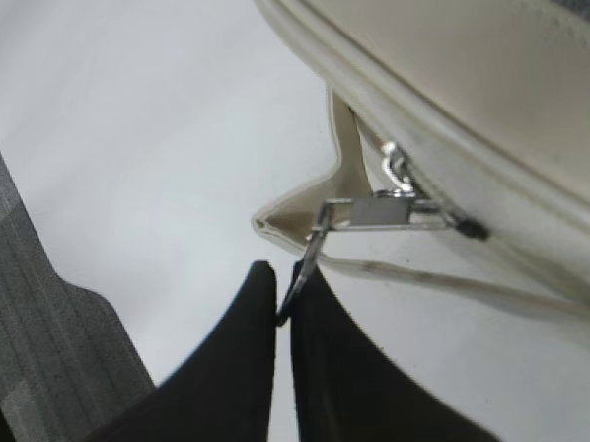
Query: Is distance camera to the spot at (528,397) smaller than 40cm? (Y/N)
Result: Y.
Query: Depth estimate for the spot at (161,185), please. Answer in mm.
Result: 292mm.
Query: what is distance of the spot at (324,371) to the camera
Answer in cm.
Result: 7.5cm.
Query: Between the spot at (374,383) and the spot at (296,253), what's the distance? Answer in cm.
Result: 16.8cm.
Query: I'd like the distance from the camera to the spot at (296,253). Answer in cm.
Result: 23.9cm.
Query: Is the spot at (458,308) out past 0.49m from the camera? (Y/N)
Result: N.
